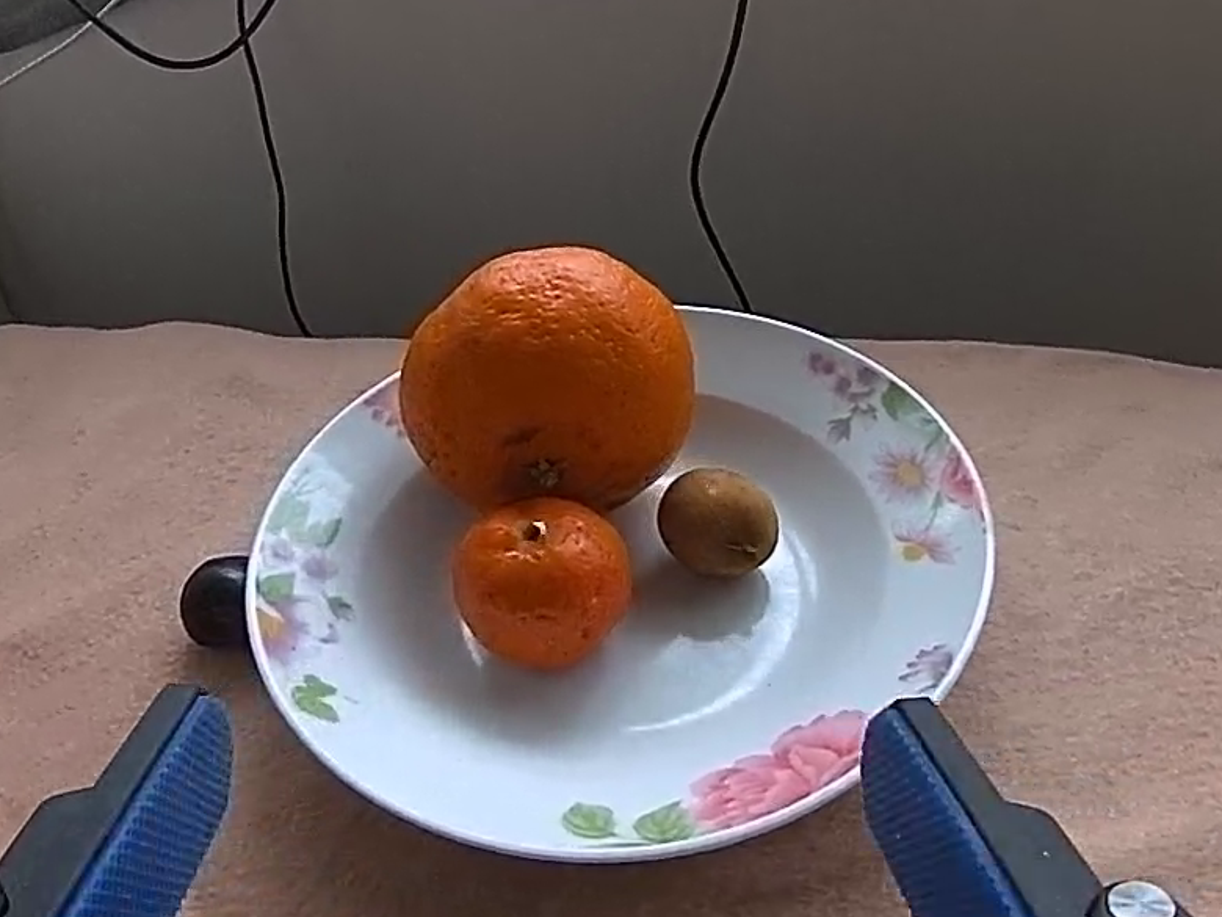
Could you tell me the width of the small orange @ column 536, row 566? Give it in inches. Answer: 1.6in wide.
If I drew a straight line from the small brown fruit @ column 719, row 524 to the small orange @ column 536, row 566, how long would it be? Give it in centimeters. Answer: Somewhere around 4.8cm.
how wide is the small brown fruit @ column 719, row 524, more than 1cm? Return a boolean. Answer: True
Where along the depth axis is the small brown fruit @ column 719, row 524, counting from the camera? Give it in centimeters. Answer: It's 22.8cm away.
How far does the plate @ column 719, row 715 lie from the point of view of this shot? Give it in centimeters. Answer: Somewhere near 20.9cm.
